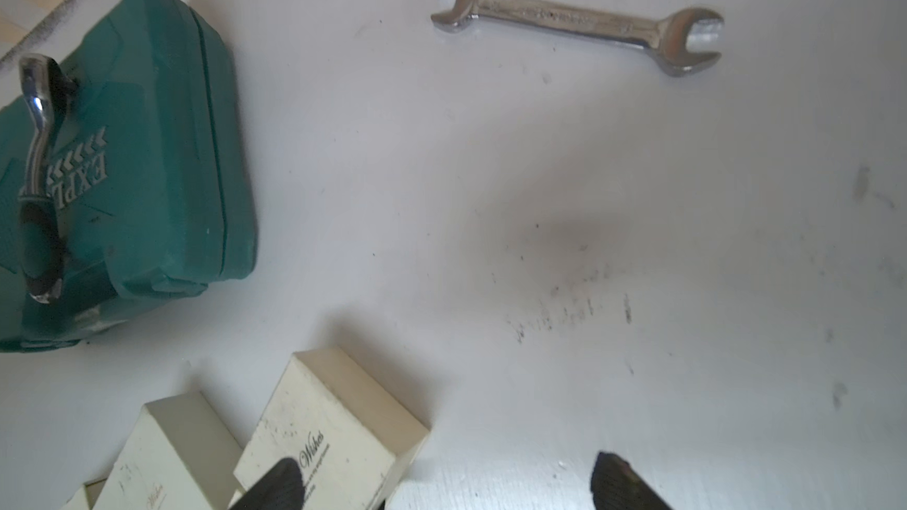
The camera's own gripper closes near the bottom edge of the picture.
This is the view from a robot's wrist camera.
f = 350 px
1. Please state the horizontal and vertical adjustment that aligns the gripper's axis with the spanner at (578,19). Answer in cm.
Right 7.0 centimetres, up 12.0 centimetres
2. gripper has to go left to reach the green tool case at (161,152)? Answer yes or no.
Yes
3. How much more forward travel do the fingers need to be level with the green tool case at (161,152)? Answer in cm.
15.7 centimetres
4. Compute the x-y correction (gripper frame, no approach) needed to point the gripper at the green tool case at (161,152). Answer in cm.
Left 16.8 centimetres, up 5.9 centimetres
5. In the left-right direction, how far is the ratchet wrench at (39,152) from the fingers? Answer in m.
Left 0.261 metres
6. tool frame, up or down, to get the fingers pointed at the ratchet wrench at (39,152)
Up
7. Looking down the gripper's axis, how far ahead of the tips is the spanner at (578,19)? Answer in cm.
15.3 centimetres
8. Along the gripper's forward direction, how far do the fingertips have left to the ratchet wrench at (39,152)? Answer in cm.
17.4 centimetres
